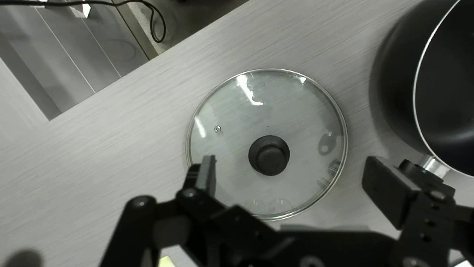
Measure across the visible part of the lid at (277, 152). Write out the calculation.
True size ≈ 24.6 cm
Edge pixels: (222, 83), (316, 200)
Size in pixels = √((316 − 222)² + (200 − 83)²) = 150 px
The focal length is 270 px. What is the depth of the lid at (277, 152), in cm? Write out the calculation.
Depth = focal length × true size / size in pixels = 270 × 24.6 / 150 = 44.3 cm
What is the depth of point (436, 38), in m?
0.38
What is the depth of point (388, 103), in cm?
35.9
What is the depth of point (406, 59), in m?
0.31
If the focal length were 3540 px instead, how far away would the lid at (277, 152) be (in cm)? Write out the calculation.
Depth = focal length × true size / size in pixels = 3540 × 24.6 / 150 = 580.6 cm
